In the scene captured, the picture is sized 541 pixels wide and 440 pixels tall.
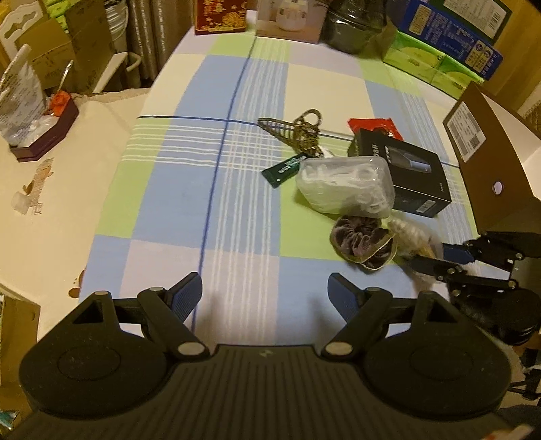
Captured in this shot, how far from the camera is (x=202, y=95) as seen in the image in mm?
324

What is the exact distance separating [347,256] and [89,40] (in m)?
1.16

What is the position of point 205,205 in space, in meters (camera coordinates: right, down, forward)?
(-0.062, -0.010, 0.251)

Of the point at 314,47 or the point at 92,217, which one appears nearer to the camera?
the point at 314,47

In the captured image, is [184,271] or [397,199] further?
[397,199]

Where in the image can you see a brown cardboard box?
[487, 169]

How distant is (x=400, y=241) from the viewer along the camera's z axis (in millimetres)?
220

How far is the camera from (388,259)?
217 millimetres

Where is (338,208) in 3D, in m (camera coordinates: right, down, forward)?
(0.070, -0.007, 0.237)

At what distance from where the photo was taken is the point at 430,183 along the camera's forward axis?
250mm

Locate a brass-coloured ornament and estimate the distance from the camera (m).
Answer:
(298, 130), 0.304 m

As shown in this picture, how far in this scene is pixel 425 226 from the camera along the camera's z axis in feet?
0.90

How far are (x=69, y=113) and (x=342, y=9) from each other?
83.6cm

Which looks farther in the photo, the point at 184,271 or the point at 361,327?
the point at 184,271

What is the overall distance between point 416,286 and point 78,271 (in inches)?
24.26

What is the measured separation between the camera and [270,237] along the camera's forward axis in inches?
9.62

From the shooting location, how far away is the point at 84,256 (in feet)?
1.49

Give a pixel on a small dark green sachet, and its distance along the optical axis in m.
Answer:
(286,168), 0.273 m

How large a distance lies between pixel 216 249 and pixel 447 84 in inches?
24.30

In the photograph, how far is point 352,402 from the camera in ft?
0.14
